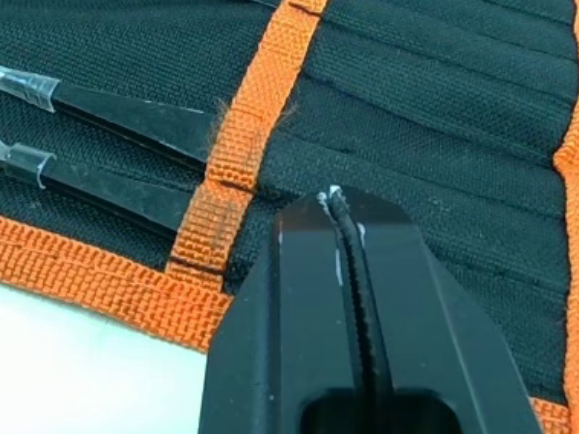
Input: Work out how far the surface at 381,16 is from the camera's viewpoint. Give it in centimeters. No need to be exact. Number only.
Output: 14
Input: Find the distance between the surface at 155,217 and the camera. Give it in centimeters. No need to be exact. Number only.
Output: 11
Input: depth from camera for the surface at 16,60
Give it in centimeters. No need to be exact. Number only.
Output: 12
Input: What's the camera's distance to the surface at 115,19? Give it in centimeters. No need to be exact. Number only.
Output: 13
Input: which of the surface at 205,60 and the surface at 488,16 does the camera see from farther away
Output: surface at 488,16
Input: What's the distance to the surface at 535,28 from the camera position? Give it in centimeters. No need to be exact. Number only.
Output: 15
